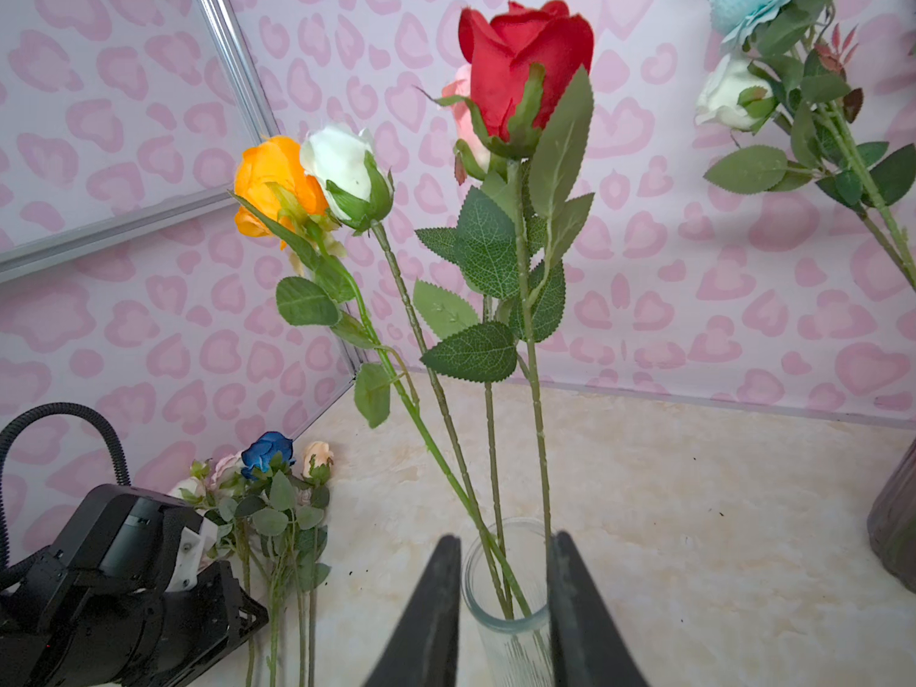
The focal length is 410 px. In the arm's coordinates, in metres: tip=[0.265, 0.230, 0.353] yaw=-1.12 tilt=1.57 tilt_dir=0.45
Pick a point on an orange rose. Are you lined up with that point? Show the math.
Orange rose: pixel (271, 164)
Going straight down, the gripper lands: below the image
Error right in the image ~ -0.128 m
Error up in the image ~ 0.214 m
Image right, in the arm's axes = (cos(yaw), sin(yaw)) = (cos(-1.12), sin(-1.12)) = (0.436, -0.900)
Image up, in the arm's axes = (-sin(yaw), cos(yaw)) = (0.900, 0.436)
Move = error right * image right + error up * image up = -0.128 * (0.436, -0.900) + 0.214 * (0.900, 0.436) = (0.137, 0.209) m
Goal = tip + move = (0.265, 0.230) + (0.137, 0.209) = (0.402, 0.439) m
Length of the move = sqrt(0.137**2 + 0.209**2) = 0.250 m
Lined up (within 0.02 m)? 0.250 >= 0.02, so no
